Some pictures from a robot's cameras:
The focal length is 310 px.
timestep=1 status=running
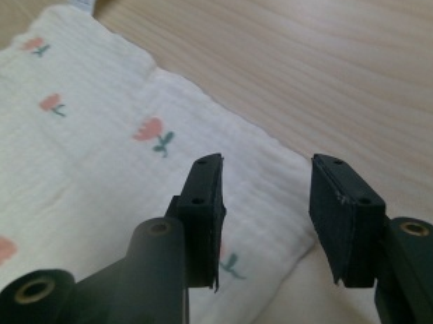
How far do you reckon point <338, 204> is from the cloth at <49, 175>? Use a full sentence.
The vector from point <338, 204> to the cloth at <49, 175> has a length of 0.171 m.

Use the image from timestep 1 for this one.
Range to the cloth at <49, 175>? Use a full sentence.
The z-distance from the camera to the cloth at <49, 175> is 0.188 m.

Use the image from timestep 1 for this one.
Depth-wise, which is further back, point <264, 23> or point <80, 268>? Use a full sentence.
Of point <264, 23> and point <80, 268>, the more remote from the camera is point <264, 23>.

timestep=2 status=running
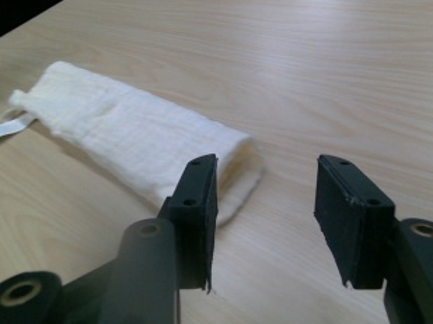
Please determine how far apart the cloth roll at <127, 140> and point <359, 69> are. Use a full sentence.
The Euclidean distance from the cloth roll at <127, 140> to point <359, 69> measures 0.198 m.

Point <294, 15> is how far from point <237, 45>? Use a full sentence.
The straight-line distance between point <237, 45> and point <294, 15> is 0.075 m.

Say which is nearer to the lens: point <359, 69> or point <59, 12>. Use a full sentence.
In the comparison between point <359, 69> and point <59, 12>, the closer to the camera is point <359, 69>.

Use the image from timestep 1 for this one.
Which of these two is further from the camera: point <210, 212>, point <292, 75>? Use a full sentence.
Between point <210, 212> and point <292, 75>, the greater distance from the camera belongs to point <292, 75>.

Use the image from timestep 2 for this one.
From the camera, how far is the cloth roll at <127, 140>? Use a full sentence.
In camera coordinates, the cloth roll at <127, 140> has a depth of 0.244 m.

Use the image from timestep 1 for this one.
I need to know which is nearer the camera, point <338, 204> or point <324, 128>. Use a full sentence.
Point <338, 204> and point <324, 128> differ in depth, and the closer of them is point <338, 204>.

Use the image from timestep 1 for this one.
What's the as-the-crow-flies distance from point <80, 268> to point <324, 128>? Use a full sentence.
Point <80, 268> and point <324, 128> are 0.141 m apart.

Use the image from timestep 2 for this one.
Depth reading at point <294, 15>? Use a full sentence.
Relative to the camera, point <294, 15> sits at a depth of 0.327 m.

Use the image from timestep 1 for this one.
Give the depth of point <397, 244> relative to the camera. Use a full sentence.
Point <397, 244> has a depth from the camera of 0.062 m.

